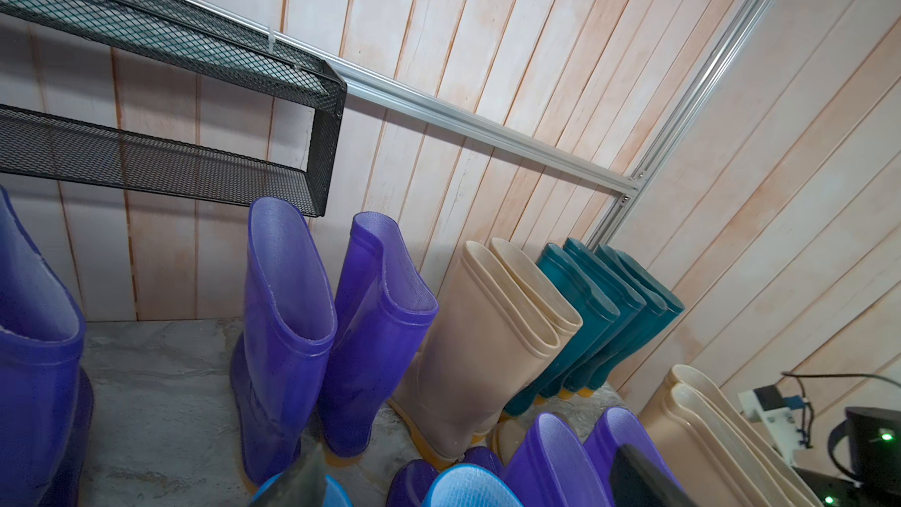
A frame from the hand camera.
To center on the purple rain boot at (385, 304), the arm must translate left.
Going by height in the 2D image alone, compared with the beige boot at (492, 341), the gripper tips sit lower.
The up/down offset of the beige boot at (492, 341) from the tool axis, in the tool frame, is 138 mm down.
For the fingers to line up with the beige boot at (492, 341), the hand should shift 25 mm right.
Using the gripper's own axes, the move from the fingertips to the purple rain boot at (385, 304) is 69 mm left, 62 mm down and 176 mm forward.
